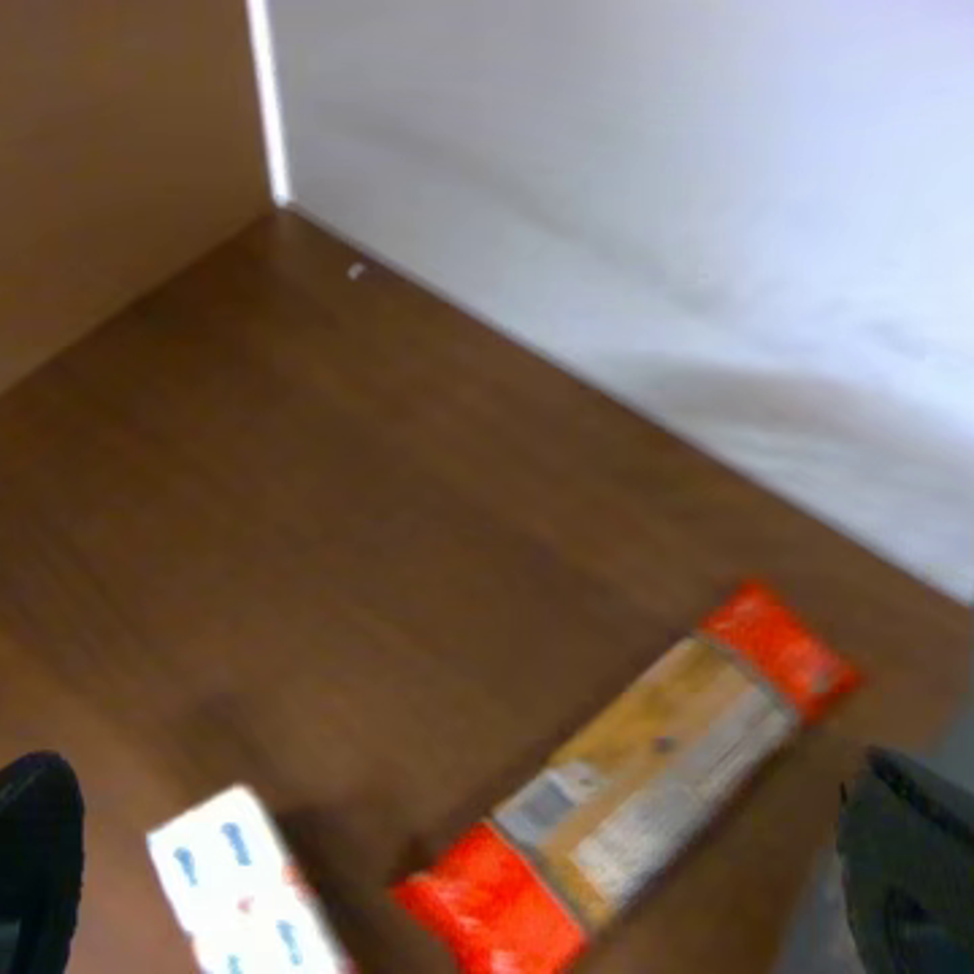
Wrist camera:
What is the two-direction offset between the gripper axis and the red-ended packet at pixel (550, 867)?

Move the gripper 30 mm to the right and 318 mm down.

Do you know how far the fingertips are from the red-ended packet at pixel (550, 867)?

Distance is 413 mm.

